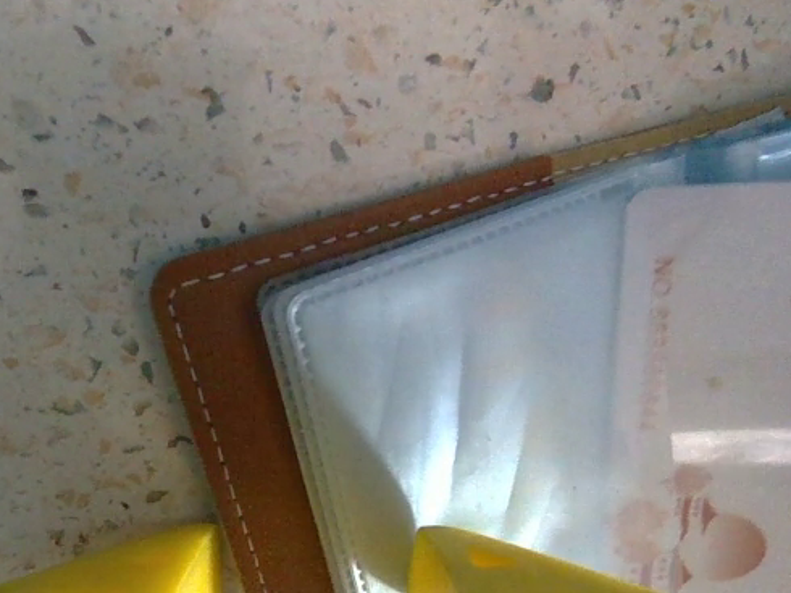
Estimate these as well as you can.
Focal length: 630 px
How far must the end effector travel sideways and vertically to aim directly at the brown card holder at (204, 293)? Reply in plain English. The offset is 1.5 centimeters to the left and 4.0 centimeters up.
